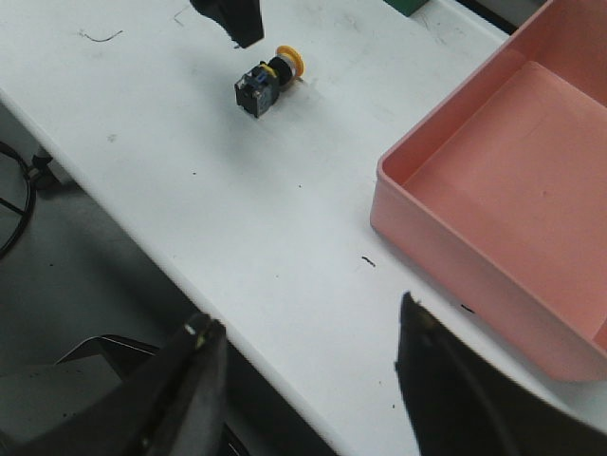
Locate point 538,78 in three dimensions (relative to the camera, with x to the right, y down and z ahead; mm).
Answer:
(271, -158, 537)

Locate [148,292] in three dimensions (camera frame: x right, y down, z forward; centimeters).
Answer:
(-37.1, 18.3, 114.5)

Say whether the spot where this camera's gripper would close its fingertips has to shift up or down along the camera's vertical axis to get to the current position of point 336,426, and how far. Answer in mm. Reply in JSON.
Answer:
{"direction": "down", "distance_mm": 136}

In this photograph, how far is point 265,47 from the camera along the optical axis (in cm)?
54.5

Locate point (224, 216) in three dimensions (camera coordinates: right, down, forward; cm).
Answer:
(-7.4, -0.1, 45.1)

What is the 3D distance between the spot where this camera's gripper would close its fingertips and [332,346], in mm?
300

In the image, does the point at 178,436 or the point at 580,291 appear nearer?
the point at 178,436

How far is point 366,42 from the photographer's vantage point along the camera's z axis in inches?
21.88

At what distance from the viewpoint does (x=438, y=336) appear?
94mm

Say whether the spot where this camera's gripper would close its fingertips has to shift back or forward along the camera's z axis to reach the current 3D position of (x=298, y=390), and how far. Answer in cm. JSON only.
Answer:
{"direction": "forward", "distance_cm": 27.2}

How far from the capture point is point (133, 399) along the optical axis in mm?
75

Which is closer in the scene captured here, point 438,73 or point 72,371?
point 438,73

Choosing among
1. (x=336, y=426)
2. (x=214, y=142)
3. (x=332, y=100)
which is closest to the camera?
(x=336, y=426)

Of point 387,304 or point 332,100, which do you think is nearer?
point 387,304

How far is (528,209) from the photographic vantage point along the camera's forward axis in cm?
46.5

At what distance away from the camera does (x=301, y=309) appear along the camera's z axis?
417 millimetres

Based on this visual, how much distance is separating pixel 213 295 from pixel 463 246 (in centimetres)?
21.6

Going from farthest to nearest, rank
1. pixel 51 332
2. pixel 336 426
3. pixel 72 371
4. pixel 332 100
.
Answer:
pixel 51 332
pixel 72 371
pixel 332 100
pixel 336 426

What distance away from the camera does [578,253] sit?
44.8cm

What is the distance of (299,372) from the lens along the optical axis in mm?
394

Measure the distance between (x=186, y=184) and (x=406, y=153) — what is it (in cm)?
21.4

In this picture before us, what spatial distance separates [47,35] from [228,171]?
270 mm

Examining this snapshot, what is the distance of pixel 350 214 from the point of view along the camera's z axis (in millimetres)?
459

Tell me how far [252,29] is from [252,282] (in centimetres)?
21.5

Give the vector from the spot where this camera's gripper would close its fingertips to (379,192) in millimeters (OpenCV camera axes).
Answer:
(62, -52, 267)

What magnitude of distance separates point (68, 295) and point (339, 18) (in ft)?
3.062

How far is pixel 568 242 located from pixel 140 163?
425 mm
